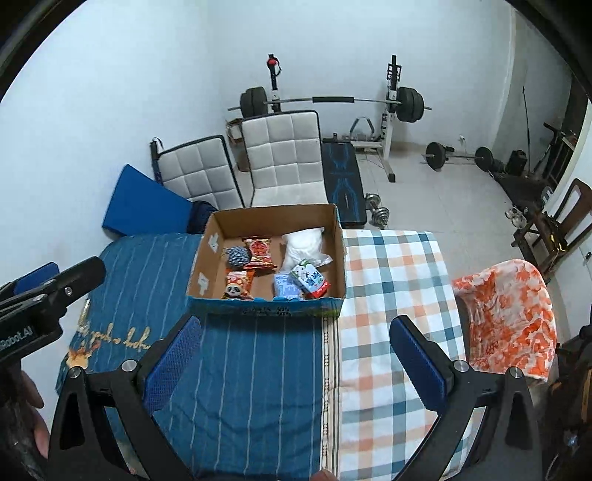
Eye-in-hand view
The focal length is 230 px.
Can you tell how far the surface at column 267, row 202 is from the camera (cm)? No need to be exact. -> around 121 cm
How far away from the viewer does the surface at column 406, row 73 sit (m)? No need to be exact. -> around 1.40 m
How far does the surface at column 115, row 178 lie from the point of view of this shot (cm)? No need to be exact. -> around 70 cm
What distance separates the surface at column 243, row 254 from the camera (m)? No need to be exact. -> around 0.58 m
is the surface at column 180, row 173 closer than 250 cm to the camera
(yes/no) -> yes
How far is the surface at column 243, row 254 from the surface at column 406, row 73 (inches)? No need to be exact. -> around 84 in
